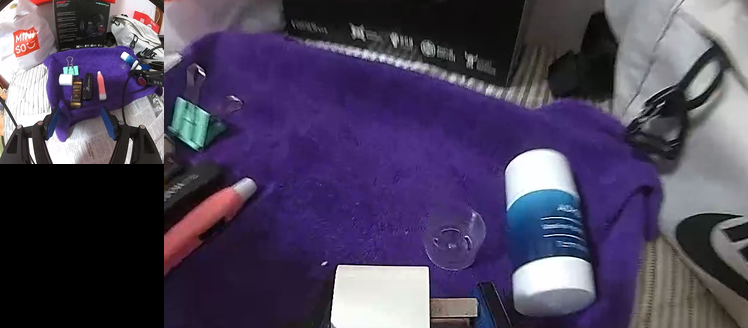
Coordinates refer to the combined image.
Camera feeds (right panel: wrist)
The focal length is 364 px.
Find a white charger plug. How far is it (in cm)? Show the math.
Location: (381, 312)
Opposite edges: (331, 311), (431, 313)
Size in pixels = √((431 − 331)² + (313 − 311)²) = 100 px
True size ≈ 2.9 cm
Distance from the camera = focal length × true size ÷ size in pixels = 364 × 2.9 ÷ 100 = 10.6 cm
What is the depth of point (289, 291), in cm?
16.2
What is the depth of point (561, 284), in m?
0.131
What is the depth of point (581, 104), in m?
0.199
